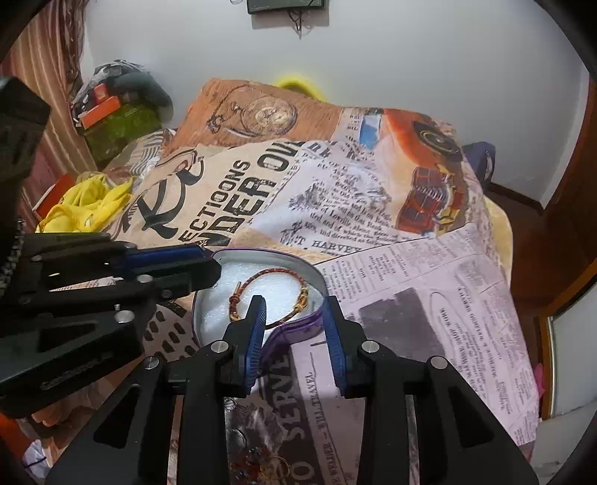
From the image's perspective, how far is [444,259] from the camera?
19.7cm

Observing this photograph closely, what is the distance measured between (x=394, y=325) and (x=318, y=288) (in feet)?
0.226

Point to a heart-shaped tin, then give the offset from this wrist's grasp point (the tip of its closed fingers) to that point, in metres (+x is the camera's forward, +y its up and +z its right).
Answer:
[299,261], offset (0.046, 0.025, 0.005)

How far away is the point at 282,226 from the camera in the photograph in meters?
0.225

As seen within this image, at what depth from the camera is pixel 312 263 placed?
0.209 meters

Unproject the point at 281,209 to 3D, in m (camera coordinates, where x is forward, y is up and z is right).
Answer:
(0.233, 0.038, -0.010)

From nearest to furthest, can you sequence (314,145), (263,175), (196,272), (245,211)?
(196,272) < (245,211) < (263,175) < (314,145)

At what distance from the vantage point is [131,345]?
6.1cm

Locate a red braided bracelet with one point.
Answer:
[274, 278]

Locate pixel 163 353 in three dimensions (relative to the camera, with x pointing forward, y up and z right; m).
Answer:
(0.149, -0.085, -0.101)

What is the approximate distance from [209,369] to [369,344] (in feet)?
0.191

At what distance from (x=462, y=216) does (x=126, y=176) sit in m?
1.057

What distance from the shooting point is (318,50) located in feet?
2.863

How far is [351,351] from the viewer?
0.077 meters

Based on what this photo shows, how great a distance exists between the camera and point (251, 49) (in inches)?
36.28

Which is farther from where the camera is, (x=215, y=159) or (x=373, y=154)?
(x=373, y=154)

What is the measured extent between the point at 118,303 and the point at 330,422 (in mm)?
137

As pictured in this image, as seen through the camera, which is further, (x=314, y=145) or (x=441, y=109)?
(x=441, y=109)

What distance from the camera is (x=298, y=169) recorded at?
0.277m
